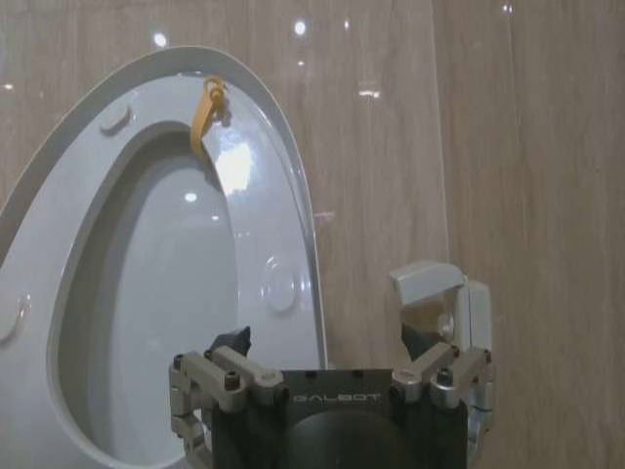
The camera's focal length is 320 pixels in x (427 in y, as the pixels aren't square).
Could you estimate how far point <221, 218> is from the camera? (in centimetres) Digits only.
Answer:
39.2
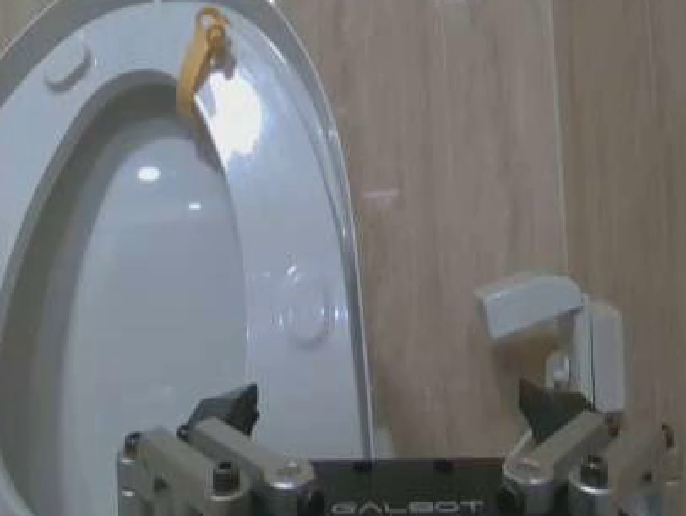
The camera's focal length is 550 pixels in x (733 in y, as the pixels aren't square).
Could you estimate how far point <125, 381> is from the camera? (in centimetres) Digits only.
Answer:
46.1
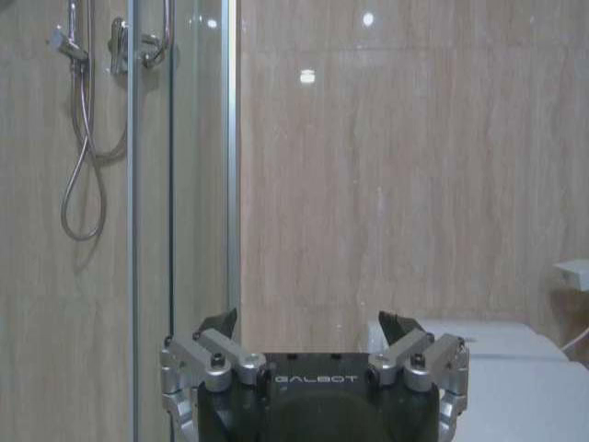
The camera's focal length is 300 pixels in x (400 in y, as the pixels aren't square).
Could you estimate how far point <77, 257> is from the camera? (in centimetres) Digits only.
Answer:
96.9
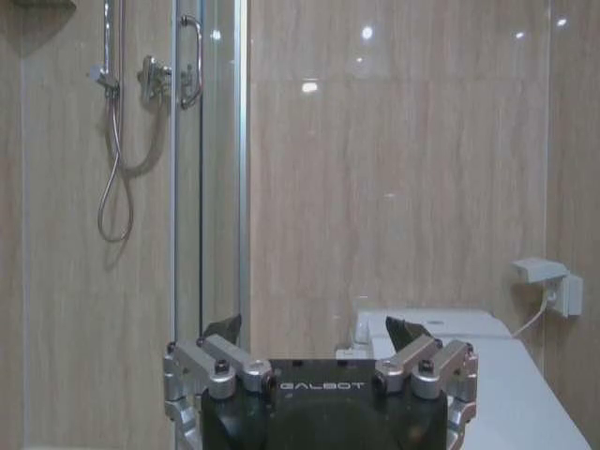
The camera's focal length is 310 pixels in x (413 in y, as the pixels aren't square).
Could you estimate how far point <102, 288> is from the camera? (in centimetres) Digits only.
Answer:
113.4
